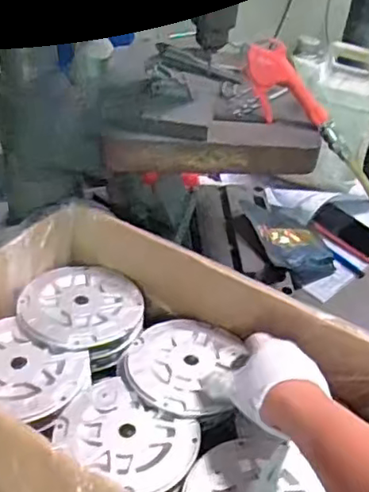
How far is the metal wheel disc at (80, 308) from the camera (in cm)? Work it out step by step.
Endpoints: (15, 308), (144, 308)
Physical span ≈ 14.8 cm
Span in pixels = 144 - 15 = 129 px
Focal length ≈ 610 px
Distance = focal length * physical span / span in pixels = 610 * 14.8 / 129 = 70.0 cm
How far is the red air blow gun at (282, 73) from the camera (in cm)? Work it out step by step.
Endpoints: (263, 43), (316, 127)
Physical span ≈ 12.1 cm
Span in pixels = sqrt((316 - 263)^2 + (127 - 43)^2) = 99 px
Distance = focal length * physical span / span in pixels = 610 * 12.1 / 99 = 74.6 cm
